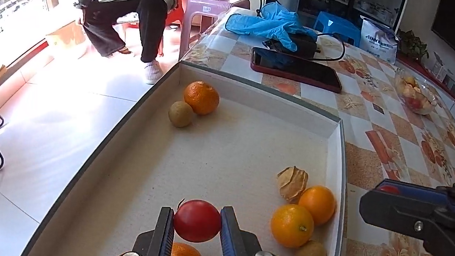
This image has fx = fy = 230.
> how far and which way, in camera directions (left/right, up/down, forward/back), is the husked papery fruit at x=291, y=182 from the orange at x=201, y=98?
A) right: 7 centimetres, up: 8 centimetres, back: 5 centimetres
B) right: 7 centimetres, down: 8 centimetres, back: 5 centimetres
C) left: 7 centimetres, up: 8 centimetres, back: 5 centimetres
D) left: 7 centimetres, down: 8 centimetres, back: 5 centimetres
B
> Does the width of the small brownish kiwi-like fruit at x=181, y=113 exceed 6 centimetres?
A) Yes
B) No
B
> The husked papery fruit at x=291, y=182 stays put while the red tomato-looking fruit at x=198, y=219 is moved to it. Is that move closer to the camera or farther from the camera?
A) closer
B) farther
B
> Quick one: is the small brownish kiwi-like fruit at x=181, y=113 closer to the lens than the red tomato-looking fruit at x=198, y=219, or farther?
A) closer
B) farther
B
